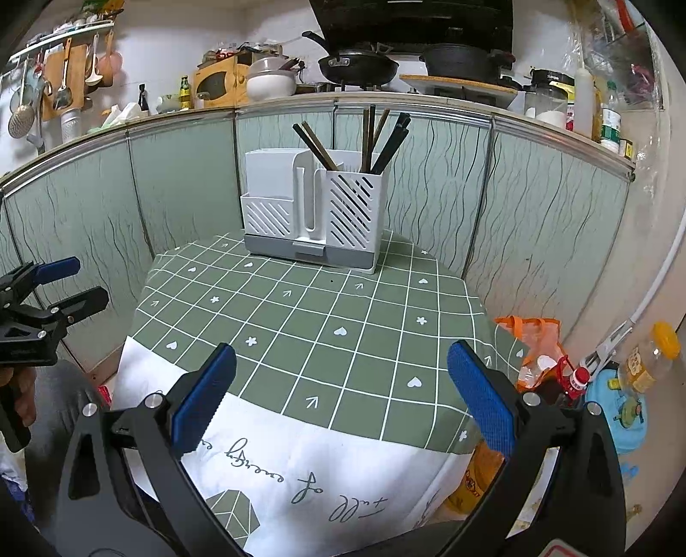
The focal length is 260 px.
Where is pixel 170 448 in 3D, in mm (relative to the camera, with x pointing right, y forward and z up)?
(-43, 45, -44)

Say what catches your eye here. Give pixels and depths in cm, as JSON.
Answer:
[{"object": "white slotted utensil holder", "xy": [315, 214], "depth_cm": 40.1}, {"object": "orange bag", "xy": [532, 339], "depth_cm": 54.7}, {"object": "green checked tablecloth", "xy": [326, 317], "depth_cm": 33.8}]

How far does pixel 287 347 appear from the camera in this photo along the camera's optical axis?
0.294m

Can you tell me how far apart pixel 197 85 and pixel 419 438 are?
1687 millimetres

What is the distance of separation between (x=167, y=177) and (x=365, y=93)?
0.679 m

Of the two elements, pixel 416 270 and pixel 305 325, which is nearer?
pixel 305 325

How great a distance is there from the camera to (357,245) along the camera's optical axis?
0.407 m

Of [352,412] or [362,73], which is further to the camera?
[362,73]

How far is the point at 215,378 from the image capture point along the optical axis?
84 mm

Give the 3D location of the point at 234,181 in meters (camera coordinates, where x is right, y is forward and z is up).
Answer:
(-0.438, 0.983, 0.381)

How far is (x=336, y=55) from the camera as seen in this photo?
2.285ft

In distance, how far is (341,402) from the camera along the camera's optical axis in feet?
0.781

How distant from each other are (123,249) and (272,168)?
2.060 ft

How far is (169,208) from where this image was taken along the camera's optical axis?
29.61 inches

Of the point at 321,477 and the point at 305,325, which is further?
the point at 305,325

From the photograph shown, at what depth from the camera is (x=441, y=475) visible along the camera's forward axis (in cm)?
16.9

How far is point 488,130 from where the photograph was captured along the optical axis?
1.657 feet

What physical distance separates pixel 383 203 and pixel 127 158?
0.761 metres
